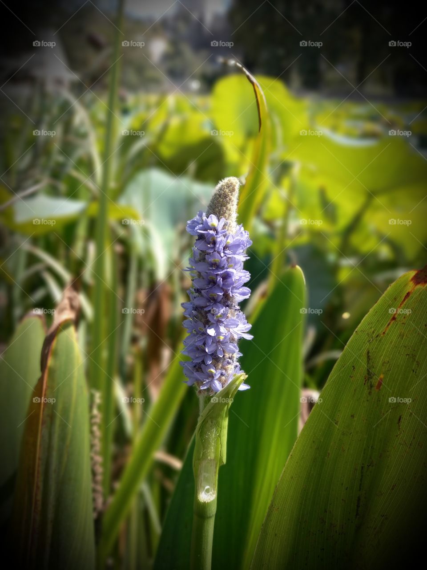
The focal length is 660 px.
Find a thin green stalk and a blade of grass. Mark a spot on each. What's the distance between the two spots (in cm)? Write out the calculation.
Thin green stalk: at (110, 372), depth ≈ 46.5 cm
Blade of grass: at (143, 453), depth ≈ 40.6 cm
Offset across the image ≈ 5.1 cm
Depth offset = 46.5 − 40.6 = 5.9 cm
Straight-line distance = √(offset across the image² + depth offset²) = √(5.1² + 5.9²) = 7.8 cm
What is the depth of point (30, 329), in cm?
38.1
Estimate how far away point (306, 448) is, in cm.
30.5
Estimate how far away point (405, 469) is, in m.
0.31
